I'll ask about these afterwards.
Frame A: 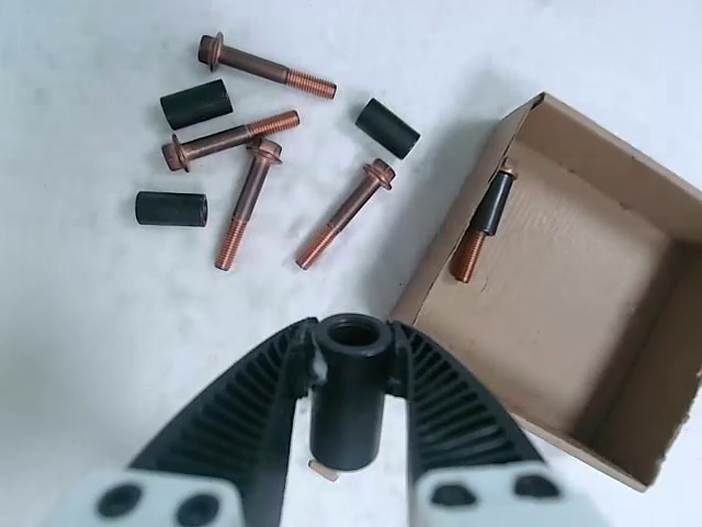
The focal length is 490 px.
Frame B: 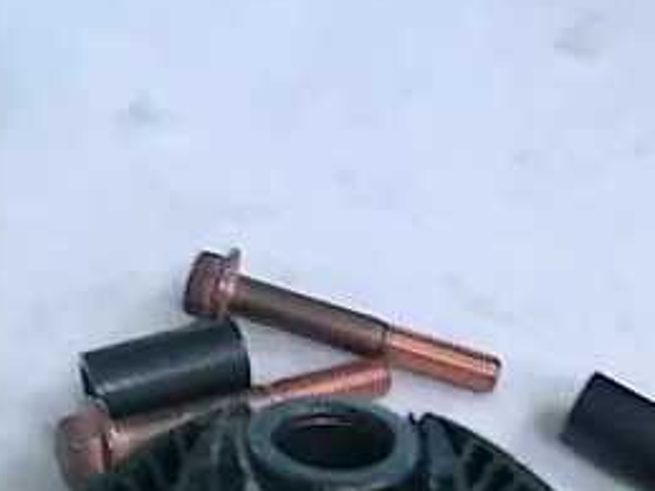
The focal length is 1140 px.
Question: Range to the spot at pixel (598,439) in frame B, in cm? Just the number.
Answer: 24.7

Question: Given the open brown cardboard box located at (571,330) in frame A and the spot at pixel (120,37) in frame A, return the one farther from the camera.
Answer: open brown cardboard box located at (571,330) in frame A

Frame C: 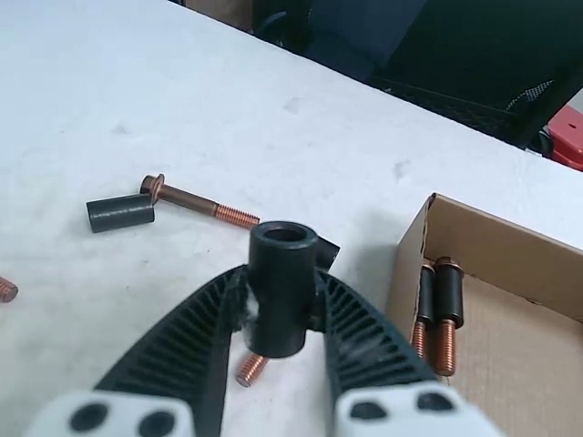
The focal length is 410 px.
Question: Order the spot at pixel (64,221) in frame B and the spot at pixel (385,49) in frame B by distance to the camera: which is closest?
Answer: spot at pixel (64,221) in frame B

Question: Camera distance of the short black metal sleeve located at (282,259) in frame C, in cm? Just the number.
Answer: 11.7

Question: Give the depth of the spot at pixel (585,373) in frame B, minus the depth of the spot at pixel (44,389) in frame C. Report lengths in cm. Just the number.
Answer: 10.5

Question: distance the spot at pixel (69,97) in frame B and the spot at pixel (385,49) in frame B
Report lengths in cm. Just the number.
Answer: 10.5

